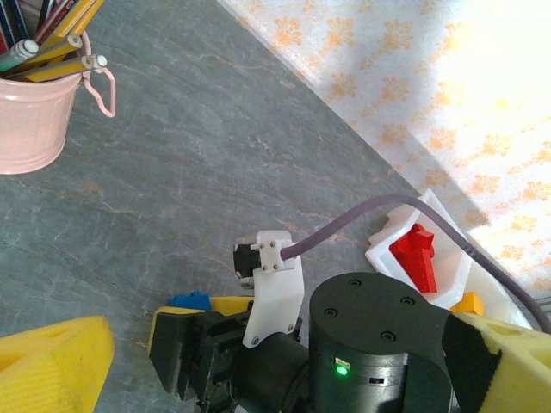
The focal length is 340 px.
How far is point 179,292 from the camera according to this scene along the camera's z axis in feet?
1.060

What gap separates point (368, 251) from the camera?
482 millimetres

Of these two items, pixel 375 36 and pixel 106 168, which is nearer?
pixel 106 168

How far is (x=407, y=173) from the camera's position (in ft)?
2.365

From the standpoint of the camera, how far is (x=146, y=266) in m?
0.316

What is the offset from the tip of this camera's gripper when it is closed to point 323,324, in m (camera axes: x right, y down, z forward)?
(0.022, 0.018, 0.057)

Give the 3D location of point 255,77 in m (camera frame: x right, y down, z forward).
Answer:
(-0.026, -0.213, 0.551)

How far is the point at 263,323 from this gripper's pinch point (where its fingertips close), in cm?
13.7

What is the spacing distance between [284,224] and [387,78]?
0.364 meters

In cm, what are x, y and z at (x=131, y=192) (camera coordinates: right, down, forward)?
(-14.0, -1.5, 33.8)

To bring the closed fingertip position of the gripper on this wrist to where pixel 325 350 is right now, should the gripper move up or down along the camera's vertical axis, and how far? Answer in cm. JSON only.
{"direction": "down", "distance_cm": 2.9}

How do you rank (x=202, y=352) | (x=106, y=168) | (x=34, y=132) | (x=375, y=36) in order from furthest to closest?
1. (x=375, y=36)
2. (x=106, y=168)
3. (x=34, y=132)
4. (x=202, y=352)

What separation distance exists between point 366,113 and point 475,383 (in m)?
0.651

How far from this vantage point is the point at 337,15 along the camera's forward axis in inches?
22.30

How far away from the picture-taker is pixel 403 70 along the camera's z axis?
59.5 cm

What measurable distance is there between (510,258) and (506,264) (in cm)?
2.4

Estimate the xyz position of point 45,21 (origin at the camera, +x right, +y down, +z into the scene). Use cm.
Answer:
(-14.9, -12.3, 22.2)

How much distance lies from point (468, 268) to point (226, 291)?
39.6 cm

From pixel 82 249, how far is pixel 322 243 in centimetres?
29.7

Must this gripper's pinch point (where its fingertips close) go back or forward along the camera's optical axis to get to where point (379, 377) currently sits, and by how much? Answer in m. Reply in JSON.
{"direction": "forward", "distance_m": 0.045}

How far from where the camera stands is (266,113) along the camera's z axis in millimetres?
526

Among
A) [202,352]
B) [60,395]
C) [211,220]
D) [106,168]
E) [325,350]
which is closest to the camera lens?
[60,395]

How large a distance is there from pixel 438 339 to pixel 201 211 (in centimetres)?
28.5

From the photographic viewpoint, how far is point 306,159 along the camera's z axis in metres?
0.535

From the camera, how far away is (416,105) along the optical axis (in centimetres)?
63.2

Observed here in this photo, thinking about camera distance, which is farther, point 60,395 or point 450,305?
point 450,305

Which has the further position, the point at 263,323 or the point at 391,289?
the point at 263,323
